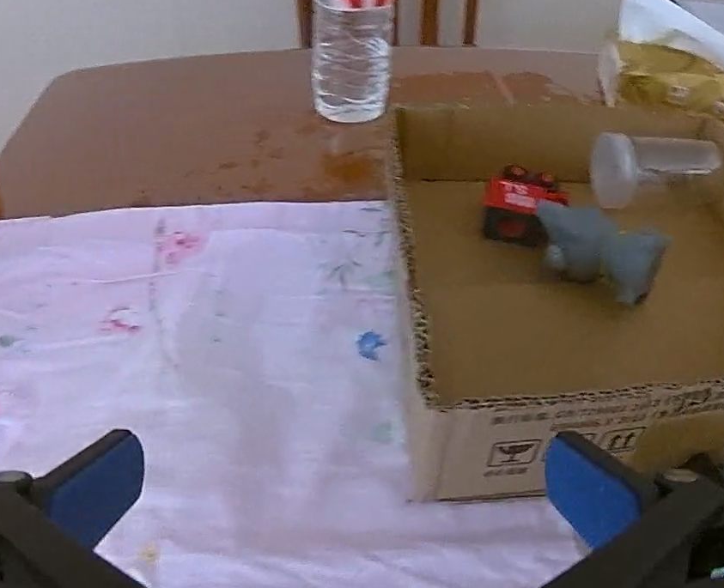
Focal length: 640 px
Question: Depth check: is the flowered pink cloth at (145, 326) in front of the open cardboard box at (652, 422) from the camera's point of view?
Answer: no

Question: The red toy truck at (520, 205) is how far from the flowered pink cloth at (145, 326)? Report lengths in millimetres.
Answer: 233

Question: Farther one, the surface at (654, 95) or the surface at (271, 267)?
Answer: surface at (654, 95)

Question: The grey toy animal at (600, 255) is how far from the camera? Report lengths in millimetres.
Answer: 330

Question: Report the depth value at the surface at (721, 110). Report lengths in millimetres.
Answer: 532

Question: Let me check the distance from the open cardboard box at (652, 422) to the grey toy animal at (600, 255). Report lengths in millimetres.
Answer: 114

